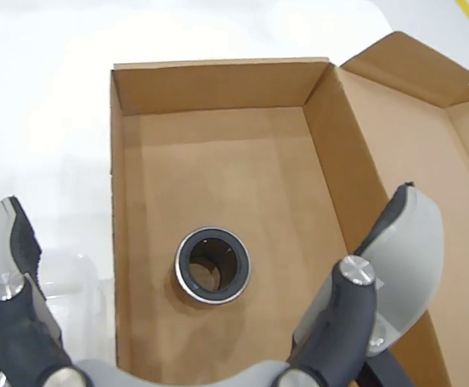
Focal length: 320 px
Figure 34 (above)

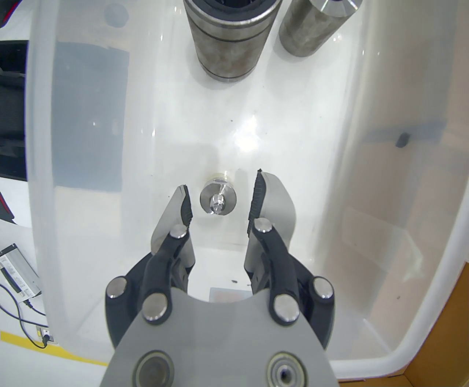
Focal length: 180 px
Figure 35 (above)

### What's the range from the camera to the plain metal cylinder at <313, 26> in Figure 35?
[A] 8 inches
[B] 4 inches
B

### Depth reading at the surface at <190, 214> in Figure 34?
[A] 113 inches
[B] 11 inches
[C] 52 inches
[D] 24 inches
B

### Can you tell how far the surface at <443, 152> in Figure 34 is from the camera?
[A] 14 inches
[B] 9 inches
A

